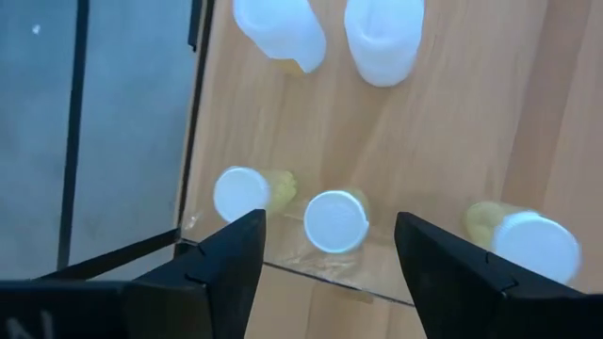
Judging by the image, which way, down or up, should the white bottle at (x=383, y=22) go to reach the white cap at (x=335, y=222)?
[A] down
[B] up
[A]
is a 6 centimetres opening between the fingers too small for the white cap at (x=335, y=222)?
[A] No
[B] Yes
[A]
